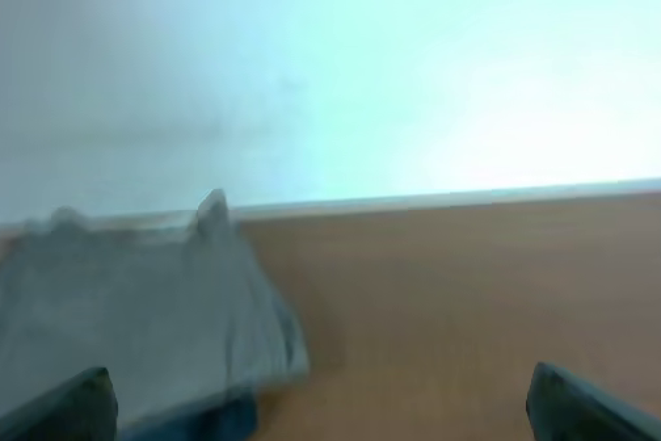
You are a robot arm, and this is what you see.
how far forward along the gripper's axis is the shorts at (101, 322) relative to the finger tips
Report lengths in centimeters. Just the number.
17.8
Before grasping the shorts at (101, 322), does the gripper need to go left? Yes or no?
Yes.
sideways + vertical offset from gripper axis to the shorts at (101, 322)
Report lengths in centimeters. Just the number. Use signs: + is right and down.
-16.3, 11.9
